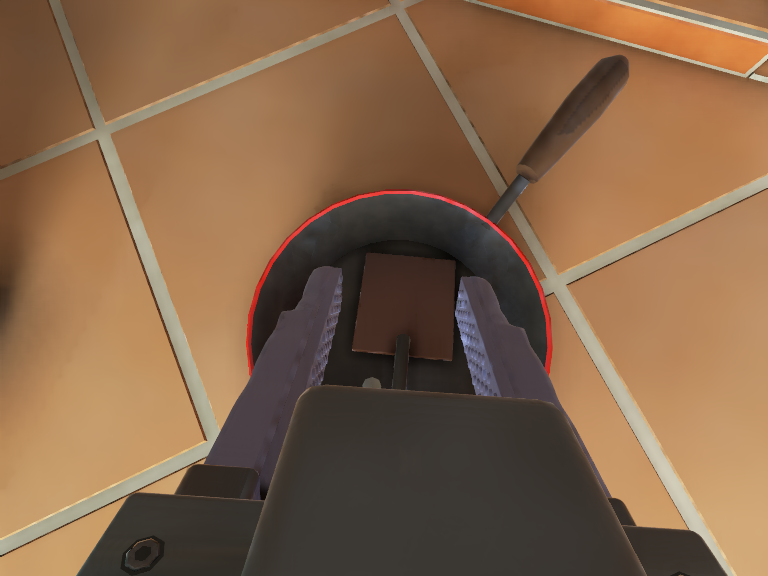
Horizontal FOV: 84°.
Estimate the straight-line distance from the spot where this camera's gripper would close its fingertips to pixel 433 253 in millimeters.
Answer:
127

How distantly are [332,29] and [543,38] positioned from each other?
162 mm

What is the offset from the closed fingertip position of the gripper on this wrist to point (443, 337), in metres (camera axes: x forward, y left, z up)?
(0.090, -0.030, -0.029)

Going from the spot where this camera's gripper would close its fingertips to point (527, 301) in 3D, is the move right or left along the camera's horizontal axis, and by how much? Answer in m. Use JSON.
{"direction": "right", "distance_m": 0.078}

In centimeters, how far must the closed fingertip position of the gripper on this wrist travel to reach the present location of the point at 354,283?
12.1

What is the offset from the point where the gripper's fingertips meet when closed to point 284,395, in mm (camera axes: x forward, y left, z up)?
(-74, 28, -23)

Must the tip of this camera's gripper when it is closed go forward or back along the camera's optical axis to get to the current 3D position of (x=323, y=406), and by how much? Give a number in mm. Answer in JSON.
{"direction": "back", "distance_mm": 122}

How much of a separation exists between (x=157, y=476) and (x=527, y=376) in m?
0.260

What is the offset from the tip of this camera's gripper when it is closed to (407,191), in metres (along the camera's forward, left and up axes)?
(0.085, -0.008, 0.058)

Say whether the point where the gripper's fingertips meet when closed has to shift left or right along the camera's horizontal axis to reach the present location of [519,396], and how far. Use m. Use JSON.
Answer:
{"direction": "right", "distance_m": 0.026}

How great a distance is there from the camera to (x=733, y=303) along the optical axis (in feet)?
0.922

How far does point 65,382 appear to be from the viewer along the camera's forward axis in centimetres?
28.1

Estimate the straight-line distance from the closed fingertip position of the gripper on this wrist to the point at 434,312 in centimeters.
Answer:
10.2

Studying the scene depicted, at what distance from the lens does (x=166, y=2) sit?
0.341 meters

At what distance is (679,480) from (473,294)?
0.218 meters

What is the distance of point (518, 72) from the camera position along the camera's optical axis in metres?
0.320

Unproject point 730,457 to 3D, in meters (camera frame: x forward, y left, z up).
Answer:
(0.262, -0.212, -0.104)

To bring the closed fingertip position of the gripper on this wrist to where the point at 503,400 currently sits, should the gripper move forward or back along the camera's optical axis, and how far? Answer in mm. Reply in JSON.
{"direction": "back", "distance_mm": 119}

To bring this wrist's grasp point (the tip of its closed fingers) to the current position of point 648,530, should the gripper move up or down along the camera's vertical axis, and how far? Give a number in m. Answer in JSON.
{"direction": "down", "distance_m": 0.033}

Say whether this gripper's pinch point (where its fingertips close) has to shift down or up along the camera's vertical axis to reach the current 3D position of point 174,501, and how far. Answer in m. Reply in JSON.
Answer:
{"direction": "down", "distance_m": 0.028}
